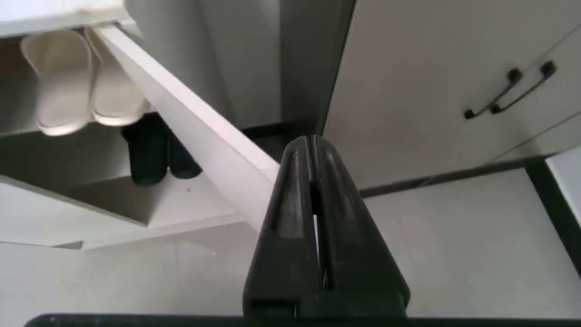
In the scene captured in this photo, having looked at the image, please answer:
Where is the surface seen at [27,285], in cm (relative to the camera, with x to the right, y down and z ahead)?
(-79.7, 37.9, 89.7)

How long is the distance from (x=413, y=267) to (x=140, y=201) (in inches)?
34.02

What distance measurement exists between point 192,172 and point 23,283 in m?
0.75

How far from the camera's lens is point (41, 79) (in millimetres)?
429

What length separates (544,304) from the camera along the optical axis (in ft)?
3.13

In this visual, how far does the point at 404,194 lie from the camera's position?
1.01 metres

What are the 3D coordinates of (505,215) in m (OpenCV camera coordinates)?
(0.738, 0.186, 1.011)

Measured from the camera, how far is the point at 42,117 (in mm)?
413

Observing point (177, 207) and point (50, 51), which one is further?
point (177, 207)

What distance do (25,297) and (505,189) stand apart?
5.213 ft

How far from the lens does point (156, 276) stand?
3.007 ft

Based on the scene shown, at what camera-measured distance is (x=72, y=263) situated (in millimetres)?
914

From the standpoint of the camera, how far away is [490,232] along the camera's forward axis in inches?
39.29

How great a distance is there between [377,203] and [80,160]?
2.768 feet

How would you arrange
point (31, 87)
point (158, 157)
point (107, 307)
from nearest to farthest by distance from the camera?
1. point (31, 87)
2. point (158, 157)
3. point (107, 307)

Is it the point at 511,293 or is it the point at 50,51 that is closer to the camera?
the point at 50,51

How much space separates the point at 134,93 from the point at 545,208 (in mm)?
1286

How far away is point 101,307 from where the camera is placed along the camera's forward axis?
35.25 inches

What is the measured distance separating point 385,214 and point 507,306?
0.48 m

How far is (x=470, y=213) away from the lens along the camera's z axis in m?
1.02

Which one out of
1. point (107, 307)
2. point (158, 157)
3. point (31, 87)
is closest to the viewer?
point (31, 87)

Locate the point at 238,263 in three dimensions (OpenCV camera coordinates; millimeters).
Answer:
(-160, 318, 923)

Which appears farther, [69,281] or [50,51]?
[69,281]
